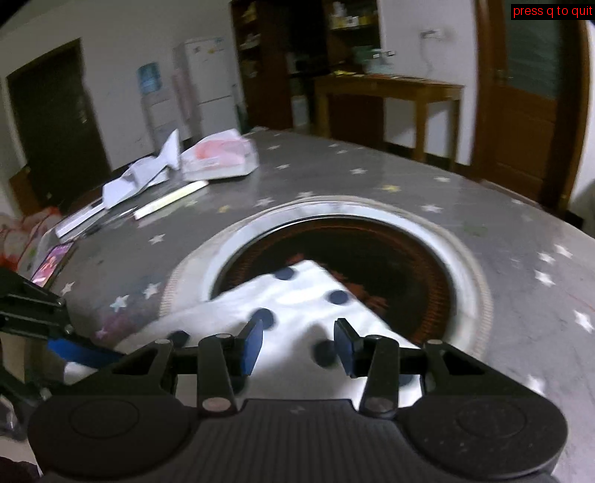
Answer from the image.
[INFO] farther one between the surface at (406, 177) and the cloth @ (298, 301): The surface at (406, 177)
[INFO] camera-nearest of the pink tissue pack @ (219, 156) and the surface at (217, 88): The pink tissue pack @ (219, 156)
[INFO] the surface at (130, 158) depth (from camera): 298.9 centimetres
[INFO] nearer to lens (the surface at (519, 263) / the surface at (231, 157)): The surface at (519, 263)
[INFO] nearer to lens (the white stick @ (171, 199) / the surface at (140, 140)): The white stick @ (171, 199)
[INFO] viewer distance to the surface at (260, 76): 325.3 centimetres
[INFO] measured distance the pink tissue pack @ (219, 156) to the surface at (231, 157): 2.2 centimetres
